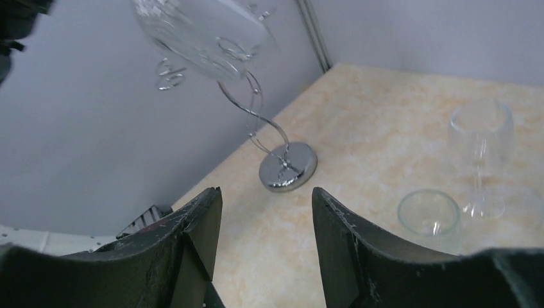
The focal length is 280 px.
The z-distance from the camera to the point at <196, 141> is 32.6 inches.
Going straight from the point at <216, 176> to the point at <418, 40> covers 24.4 inches.
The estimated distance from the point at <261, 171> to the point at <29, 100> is 20.7 inches.
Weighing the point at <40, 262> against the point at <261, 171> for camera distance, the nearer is the point at <40, 262>.
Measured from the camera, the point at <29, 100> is 23.0 inches away.
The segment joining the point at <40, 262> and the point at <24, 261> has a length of 0.1 inches.
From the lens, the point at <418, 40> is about 25.8 inches away.
